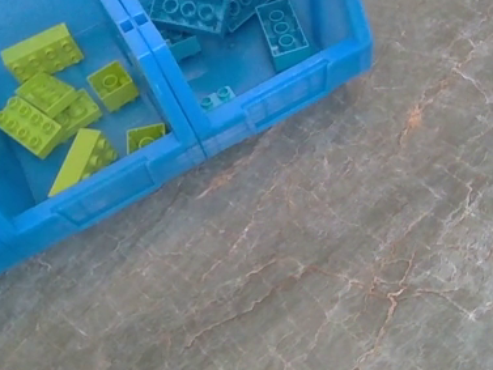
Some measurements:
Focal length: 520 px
Prompt: The longer lime green brick @ [49, 51] — real length? Reply in plain English.
Response: I'd guess 0.063m.

Prompt: What's the z-distance of the longer lime green brick @ [49, 51] from the camera? Reply in plain English.
Response: Close to 0.464m.

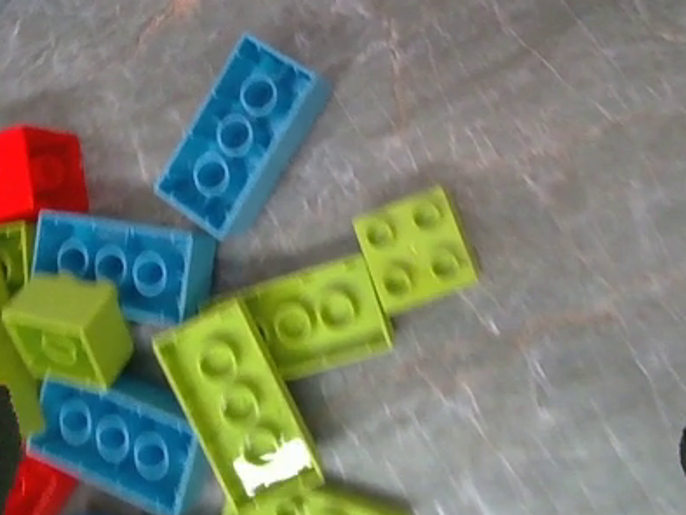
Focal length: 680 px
Prompt: The light blue brick @ [263, 103] — real length? Reply in plain English.
Response: I'd guess 0.064m.

Prompt: What's the z-distance of the longer lime green brick @ [218, 364] from the camera? Reply in plain English.
Response: Close to 0.225m.

